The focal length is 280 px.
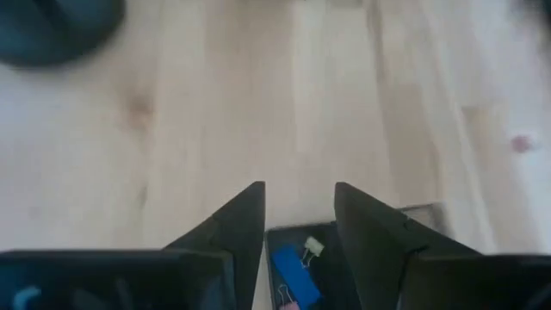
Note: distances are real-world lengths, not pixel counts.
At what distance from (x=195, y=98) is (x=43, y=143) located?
0.140 metres

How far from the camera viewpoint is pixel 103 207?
0.237 meters

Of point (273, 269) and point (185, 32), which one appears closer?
point (273, 269)

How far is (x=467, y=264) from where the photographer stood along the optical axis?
1.70 inches

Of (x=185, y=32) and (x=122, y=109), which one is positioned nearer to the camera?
(x=122, y=109)

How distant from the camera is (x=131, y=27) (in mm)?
290

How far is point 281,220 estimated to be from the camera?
24.6 centimetres

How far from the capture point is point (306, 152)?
10.46 inches

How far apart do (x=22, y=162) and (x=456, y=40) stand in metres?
0.459

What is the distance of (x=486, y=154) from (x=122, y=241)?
353 mm

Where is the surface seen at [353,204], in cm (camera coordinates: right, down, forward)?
(2.4, 1.6, 8.5)

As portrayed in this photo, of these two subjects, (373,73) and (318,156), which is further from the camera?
(373,73)

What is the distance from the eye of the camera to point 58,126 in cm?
25.4

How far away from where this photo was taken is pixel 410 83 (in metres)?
0.298

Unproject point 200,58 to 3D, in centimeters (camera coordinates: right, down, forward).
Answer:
(-7.7, -9.8, 28.6)

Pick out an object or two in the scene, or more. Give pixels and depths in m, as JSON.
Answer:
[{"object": "small pale clip", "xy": [312, 246], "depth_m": 0.238}]

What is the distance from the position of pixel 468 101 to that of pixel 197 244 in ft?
1.098

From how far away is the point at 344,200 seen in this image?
9.2cm
